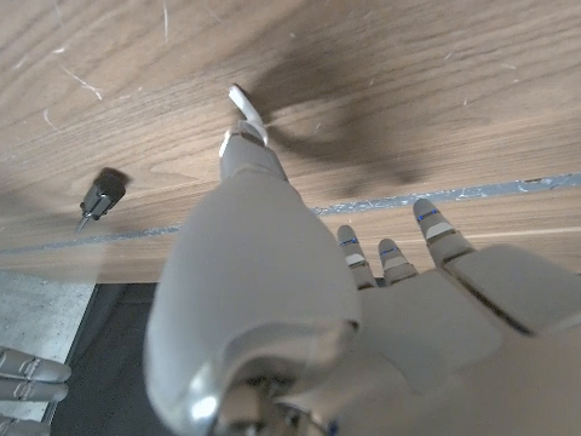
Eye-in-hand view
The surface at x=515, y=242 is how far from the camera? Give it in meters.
~0.282 m

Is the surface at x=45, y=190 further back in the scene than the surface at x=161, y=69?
yes

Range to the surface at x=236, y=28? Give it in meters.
~0.123 m

